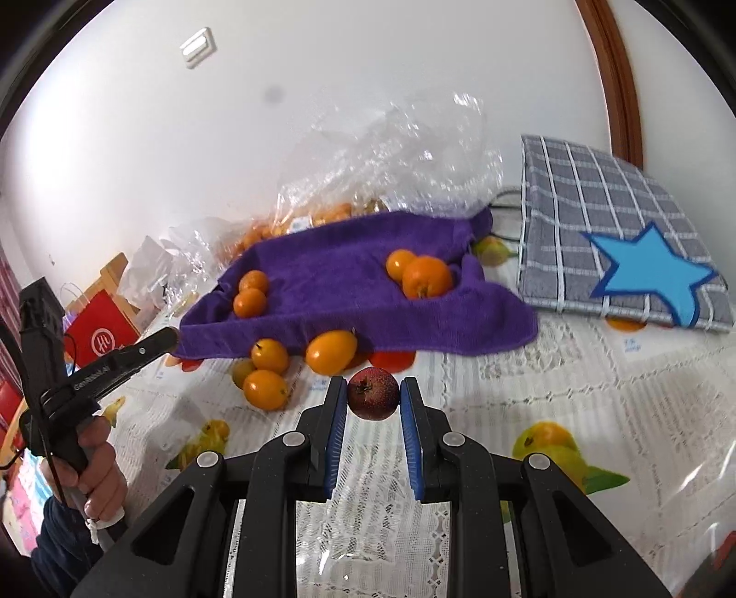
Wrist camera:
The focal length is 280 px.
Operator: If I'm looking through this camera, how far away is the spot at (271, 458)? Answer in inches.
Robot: About 2.6 inches
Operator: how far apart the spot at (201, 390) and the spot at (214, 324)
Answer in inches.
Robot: About 2.8 inches
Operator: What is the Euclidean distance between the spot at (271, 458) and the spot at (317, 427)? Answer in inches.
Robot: About 0.8 inches
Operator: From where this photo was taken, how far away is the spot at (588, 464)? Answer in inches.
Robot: About 4.1 inches
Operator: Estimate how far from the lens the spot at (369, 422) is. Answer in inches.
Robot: About 7.0 inches
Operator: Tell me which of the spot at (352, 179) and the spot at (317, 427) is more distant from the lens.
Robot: The spot at (352, 179)
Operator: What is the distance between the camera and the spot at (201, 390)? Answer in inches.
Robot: About 9.7 inches
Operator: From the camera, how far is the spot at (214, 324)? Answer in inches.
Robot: About 10.5 inches
